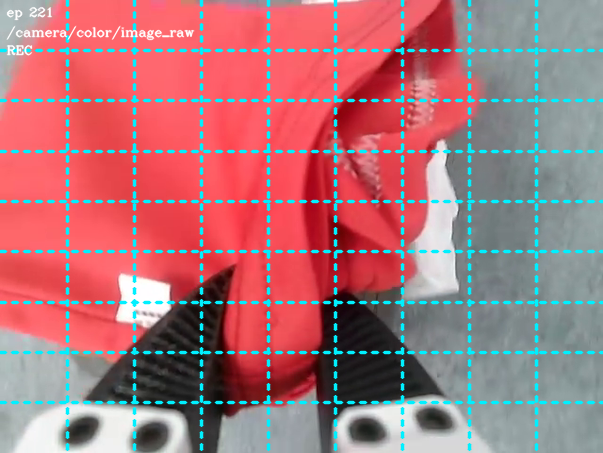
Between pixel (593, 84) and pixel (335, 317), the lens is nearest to pixel (335, 317).
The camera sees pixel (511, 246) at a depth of 0.236 m.
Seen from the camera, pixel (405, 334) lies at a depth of 0.243 m.
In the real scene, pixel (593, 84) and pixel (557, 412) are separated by 0.184 m, point to point.
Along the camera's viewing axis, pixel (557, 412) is 0.247 m out.
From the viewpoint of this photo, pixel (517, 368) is 0.244 m away.
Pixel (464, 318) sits 0.241 m from the camera.
